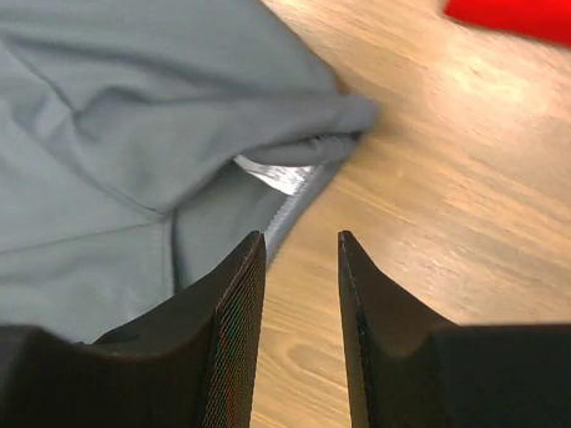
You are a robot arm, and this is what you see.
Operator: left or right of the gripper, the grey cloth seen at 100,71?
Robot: left
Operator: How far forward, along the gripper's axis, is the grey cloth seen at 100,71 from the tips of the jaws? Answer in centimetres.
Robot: 11.1 centimetres
